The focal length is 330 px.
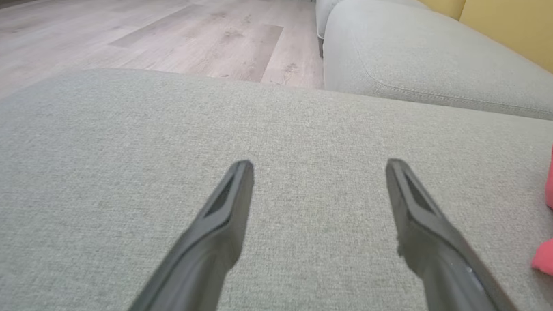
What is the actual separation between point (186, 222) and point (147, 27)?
1969 mm

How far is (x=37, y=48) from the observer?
4.858ft

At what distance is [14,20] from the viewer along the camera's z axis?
1.762 metres

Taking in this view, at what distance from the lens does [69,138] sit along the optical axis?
0.939 feet

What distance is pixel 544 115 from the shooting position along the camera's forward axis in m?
0.580

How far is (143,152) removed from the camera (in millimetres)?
273

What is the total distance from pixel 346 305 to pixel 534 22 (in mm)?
1202

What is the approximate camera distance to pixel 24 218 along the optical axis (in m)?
0.212

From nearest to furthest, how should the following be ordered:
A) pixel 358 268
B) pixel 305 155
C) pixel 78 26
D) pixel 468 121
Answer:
pixel 358 268, pixel 305 155, pixel 468 121, pixel 78 26

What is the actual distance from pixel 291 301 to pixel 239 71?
1391mm

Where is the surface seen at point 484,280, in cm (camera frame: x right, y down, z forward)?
(4.1, 2.5, 6.2)

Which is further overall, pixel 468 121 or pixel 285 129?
pixel 468 121

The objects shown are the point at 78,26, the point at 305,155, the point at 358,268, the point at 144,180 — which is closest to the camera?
the point at 358,268

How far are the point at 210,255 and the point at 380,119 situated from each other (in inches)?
12.32

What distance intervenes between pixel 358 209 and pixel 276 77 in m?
1.306

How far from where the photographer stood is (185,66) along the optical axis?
1.472 meters

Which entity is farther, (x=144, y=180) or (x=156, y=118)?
(x=156, y=118)

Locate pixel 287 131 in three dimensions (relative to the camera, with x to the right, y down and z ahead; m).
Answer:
(0.010, -0.022, 0.312)

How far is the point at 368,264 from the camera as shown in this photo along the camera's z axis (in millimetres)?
194

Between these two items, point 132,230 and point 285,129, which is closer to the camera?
point 132,230

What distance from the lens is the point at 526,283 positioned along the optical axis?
186 millimetres

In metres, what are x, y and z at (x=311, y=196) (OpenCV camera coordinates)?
(0.025, 0.030, 0.239)

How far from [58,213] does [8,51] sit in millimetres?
1590
